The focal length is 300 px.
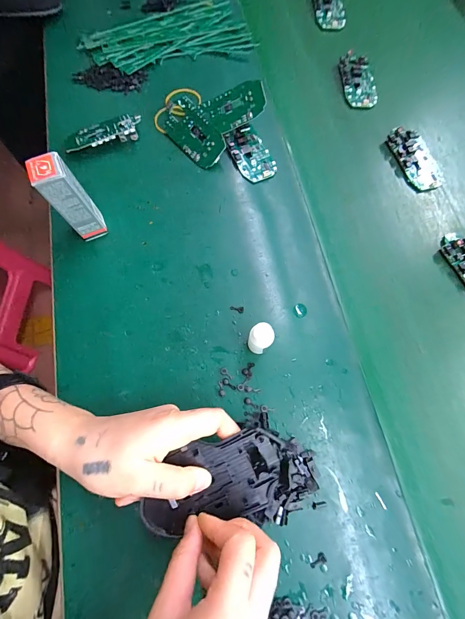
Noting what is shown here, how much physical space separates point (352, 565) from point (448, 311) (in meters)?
0.267

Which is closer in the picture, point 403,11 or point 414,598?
point 414,598

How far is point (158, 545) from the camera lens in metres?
0.255

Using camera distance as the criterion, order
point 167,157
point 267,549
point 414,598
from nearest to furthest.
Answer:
1. point 267,549
2. point 414,598
3. point 167,157

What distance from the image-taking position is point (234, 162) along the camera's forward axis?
0.371 m

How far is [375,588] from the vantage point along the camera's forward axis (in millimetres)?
248

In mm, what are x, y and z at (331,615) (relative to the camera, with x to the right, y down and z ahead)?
(79, 245, 242)

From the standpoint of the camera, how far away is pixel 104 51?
1.398ft

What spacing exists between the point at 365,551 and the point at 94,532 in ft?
0.760

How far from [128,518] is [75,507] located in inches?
1.89

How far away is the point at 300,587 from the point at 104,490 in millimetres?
181

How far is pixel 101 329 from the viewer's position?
30.7 cm

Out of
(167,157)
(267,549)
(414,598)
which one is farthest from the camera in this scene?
(167,157)

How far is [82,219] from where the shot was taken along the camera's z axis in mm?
310

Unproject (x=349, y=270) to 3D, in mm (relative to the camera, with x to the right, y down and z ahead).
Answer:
(134, -45, 347)

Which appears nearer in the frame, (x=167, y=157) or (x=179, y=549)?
(x=179, y=549)

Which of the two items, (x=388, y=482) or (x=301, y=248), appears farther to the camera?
(x=301, y=248)

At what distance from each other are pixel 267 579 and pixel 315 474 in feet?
0.303

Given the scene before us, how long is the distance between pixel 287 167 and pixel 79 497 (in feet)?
1.357

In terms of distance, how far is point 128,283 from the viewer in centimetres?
32.7

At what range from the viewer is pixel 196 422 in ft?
0.766

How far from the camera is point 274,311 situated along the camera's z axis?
318mm

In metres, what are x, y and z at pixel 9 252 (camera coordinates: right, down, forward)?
(-0.665, -0.169, 0.902)
